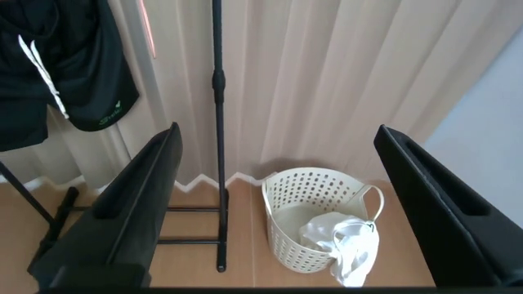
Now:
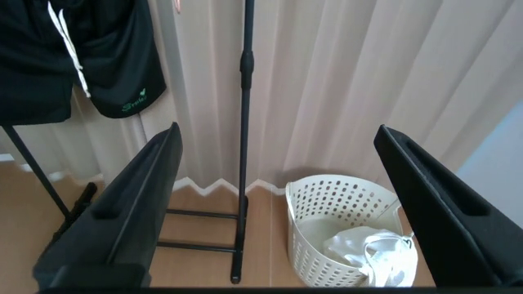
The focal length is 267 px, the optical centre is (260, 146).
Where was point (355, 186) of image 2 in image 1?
[326, 176]
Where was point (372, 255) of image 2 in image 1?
[340, 240]
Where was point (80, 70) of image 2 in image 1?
[57, 95]
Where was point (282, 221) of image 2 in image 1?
[261, 211]
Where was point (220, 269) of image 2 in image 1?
[206, 260]
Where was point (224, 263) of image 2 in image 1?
[209, 254]
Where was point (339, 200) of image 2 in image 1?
[312, 189]
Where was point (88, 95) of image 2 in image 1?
[66, 117]
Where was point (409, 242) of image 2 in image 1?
[371, 226]
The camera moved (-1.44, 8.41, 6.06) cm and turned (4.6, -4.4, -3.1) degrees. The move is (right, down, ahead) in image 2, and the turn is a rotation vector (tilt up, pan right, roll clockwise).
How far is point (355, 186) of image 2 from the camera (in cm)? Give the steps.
Match in image 1: (326, 176)
Lens distortion: small
Corrected for the turn = (326, 176) rotated by (-4.6, 4.4, 3.1) degrees = (347, 203)
Shift in y = 203 - 186 = 17 px
Pixels from centre = 203 - 146 = 57 px
Depth = (focal length * move down - pixels from centre * move ahead) / shift = (267 * 8.41 - 57 * 6.06) / 17 = (2245.47 - 345.42) / 17 = 1900.05 / 17 = 111.8 cm
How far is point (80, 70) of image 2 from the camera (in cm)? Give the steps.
Match in image 1: (57, 95)
Lens distortion: small
Corrected for the turn = (57, 95) rotated by (-4.6, 4.4, 3.1) degrees = (92, 109)
Shift in y = 109 - 70 = 39 px
Pixels from centre = 109 - 146 = -37 px
Depth = (focal length * move down - pixels from centre * move ahead) / shift = (267 * 8.41 - (-37) * 6.06) / 39 = (2245.47 - (-224.22)) / 39 = 2469.69 / 39 = 63.3 cm
